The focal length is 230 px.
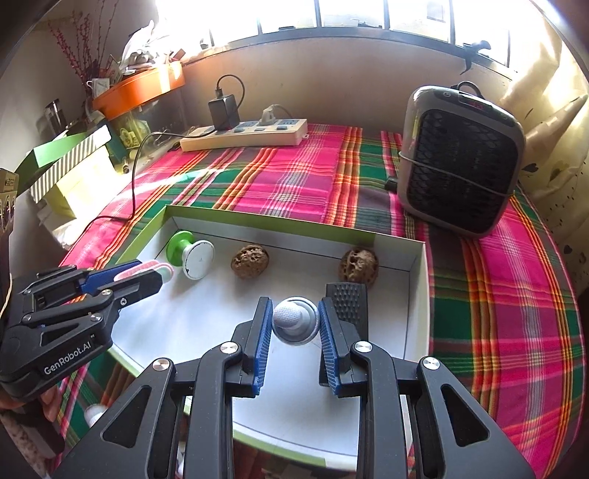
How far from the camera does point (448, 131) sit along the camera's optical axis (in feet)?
0.431

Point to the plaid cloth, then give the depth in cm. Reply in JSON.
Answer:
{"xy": [295, 177], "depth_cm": 27.7}

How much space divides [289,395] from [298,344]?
42 mm

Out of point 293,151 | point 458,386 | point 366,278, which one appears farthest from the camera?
point 293,151

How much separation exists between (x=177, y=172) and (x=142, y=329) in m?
0.280

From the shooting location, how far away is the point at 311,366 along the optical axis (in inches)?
5.15

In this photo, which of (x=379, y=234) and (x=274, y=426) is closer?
(x=274, y=426)

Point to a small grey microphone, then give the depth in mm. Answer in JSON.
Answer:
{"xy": [295, 320], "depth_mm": 98}

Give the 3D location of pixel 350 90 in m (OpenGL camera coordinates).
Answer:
(0.121, 0.327, -0.378)

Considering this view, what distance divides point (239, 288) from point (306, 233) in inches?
2.71

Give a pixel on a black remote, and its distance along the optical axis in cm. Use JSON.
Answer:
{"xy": [346, 298], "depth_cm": 13.6}

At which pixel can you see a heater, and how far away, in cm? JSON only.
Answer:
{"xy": [460, 162], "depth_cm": 14.0}

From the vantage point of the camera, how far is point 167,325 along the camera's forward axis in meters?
0.156

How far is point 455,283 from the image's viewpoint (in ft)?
0.510

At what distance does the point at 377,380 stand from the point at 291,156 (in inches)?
12.43

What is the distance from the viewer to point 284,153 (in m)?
0.329

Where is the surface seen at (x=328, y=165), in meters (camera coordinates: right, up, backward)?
(0.050, 0.111, -0.293)

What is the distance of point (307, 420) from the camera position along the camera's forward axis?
10.7 cm

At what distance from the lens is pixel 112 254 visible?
22.5 cm

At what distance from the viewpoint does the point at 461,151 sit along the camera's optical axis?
5.27 inches
